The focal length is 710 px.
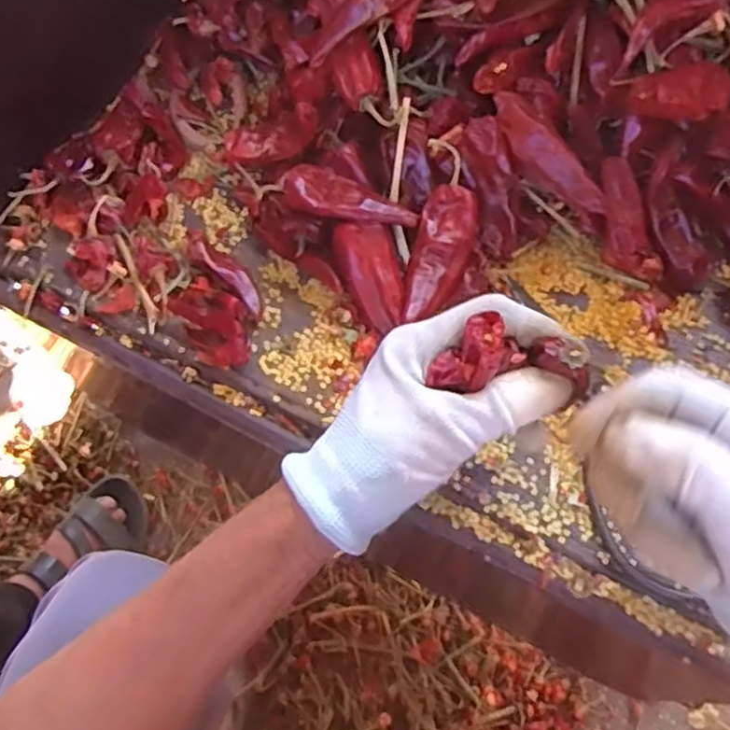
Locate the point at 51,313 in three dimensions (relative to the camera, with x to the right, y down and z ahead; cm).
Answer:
(-19.5, -3.2, 44.0)

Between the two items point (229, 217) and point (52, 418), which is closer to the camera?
point (229, 217)

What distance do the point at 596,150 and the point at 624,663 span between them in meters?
0.553

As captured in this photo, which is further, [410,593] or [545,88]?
[410,593]

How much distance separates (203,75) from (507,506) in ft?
1.201

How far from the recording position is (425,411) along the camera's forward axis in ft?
0.988

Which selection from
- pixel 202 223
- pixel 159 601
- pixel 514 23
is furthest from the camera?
pixel 202 223

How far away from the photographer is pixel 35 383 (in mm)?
859

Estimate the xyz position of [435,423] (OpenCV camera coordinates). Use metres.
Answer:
(0.029, 0.024, 0.299)

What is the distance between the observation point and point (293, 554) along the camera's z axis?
1.028ft

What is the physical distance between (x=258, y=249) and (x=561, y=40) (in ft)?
0.739

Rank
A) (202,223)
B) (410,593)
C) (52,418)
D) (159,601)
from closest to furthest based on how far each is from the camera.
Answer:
(159,601) < (202,223) < (410,593) < (52,418)

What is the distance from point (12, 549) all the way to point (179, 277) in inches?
21.29

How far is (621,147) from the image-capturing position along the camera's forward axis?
45.0cm

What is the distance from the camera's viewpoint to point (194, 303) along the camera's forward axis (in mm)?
412

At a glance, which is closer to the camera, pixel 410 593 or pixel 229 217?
pixel 229 217

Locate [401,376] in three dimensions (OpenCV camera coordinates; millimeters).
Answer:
(16, 5, 311)

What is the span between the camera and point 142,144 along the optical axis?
1.541ft

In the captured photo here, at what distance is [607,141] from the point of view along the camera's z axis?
1.529 ft

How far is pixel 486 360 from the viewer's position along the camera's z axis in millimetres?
294

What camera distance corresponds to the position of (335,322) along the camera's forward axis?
0.430m

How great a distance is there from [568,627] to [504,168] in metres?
0.546

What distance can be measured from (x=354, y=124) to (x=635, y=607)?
1.066ft
